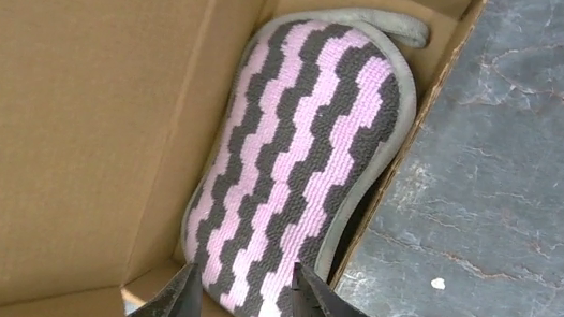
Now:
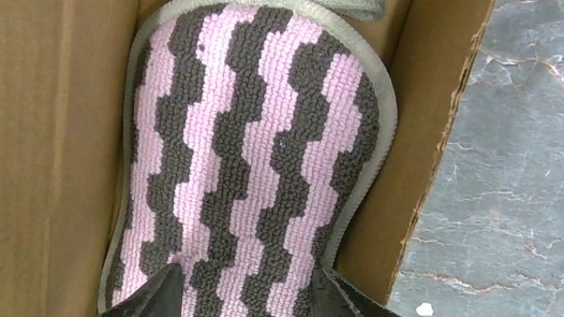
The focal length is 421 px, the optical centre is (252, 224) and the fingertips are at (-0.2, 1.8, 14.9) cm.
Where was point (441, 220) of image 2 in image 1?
[460, 210]
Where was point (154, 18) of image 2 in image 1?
[266, 25]
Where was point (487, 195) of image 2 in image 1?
[501, 195]
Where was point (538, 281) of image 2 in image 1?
[540, 276]
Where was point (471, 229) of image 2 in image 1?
[484, 221]
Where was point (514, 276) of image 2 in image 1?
[518, 269]
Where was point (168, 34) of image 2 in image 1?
[270, 35]
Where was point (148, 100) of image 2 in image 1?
[246, 75]
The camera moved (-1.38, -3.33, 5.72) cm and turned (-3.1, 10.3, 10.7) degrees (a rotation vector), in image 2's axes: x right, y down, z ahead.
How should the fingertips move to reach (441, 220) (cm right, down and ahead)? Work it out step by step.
Match in image 1: (460, 210)
Lens distortion: small
Corrected for the turn = (460, 210) rotated by (3.1, -10.3, -10.7) degrees = (366, 160)
Disparity in x = 366 - 441 = -75 px
Pixels from centre = 366 - 252 = 114 px
Depth = (focal length · move right - pixels from centre · move ahead) / disparity = (421 · (-1.38) - 114 · 5.72) / (-75) = (-580.98 - 652.08) / (-75) = -1233.06 / (-75) = 16.4 cm
Right of the camera = (x - centre x) · depth / focal length = (441 - 252) · 16.4 / 421 = 7.4 cm
Down from the camera = (y - centre y) · depth / focal length = (220 - 224) · 16.4 / 421 = -0.2 cm
Offset = (right, down, depth) - fingertips = (7.4, -0.2, 16.4) - (-0.2, 1.8, 14.9) = (7.6, -2.0, 1.5) cm
Would the fingertips close on that exact spot? no
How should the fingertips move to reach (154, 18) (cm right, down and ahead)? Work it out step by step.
Match in image 1: (266, 25)
Lens distortion: too large to triangulate
Depth by eye ≈ 13.4 cm
Right of the camera = (x - centre x) · depth / focal length = (154 - 252) · 13.4 / 421 = -3.1 cm
Down from the camera = (y - centre y) · depth / focal length = (18 - 224) · 13.4 / 421 = -6.6 cm
Offset = (right, down, depth) - fingertips = (-3.1, -6.6, 13.4) - (-0.2, 1.8, 14.9) = (-2.9, -8.4, -1.5) cm
Would the fingertips close on that exact spot? no
